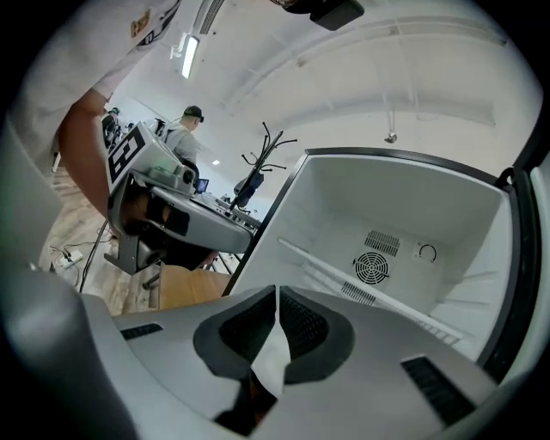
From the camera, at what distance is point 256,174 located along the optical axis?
35.67 inches

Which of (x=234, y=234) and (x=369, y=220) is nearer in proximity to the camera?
(x=234, y=234)

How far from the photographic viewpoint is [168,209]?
0.309ft

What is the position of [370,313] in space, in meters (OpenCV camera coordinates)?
(0.050, 0.049, 0.050)

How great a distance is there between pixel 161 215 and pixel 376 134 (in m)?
3.974

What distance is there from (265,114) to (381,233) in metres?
4.797

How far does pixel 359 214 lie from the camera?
13.81 inches

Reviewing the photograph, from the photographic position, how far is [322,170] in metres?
0.296

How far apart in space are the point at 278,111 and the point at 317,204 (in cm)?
433.9

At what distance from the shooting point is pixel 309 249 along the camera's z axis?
385mm

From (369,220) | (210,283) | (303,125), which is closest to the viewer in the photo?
(369,220)

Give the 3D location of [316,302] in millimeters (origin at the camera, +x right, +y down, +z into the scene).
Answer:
(26, 53, 74)

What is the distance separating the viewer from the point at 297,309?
0.077 metres

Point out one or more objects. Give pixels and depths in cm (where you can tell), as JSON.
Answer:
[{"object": "coat rack", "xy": [259, 164], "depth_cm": 91.9}, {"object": "cap", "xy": [192, 112]}]

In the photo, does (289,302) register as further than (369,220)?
No

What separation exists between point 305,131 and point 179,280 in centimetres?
452.0

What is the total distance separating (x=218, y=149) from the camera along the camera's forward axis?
459.0 cm

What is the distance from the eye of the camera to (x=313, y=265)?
1.267 ft
